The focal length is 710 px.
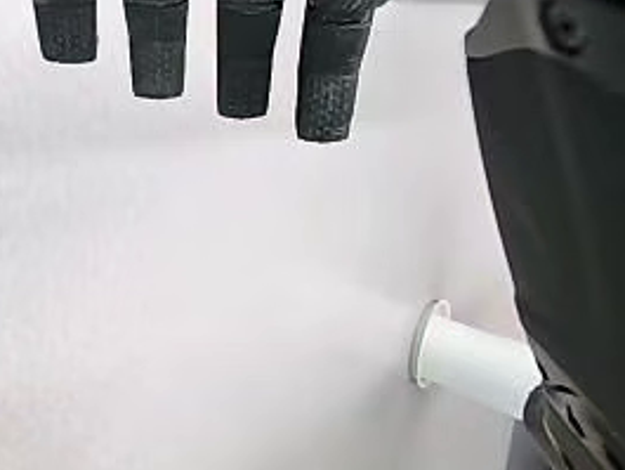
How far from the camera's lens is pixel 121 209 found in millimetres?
858

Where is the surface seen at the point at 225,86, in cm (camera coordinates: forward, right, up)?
(17.4, -2.1, 3.7)

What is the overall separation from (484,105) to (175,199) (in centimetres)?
89.6

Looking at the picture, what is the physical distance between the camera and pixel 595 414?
0.280ft

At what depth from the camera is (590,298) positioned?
7.7 centimetres

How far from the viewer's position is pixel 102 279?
862 millimetres

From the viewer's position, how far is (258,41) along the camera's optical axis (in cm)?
15.8

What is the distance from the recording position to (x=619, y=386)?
0.260ft

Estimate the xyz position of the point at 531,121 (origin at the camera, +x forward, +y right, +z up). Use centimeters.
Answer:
(7.2, 2.1, 1.1)

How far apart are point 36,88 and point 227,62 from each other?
595 mm

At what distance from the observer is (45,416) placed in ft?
2.726

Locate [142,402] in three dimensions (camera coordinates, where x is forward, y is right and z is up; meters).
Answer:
(1.001, -0.234, -0.229)

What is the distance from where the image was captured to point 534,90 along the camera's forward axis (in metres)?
0.071

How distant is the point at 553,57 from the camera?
6.7 cm
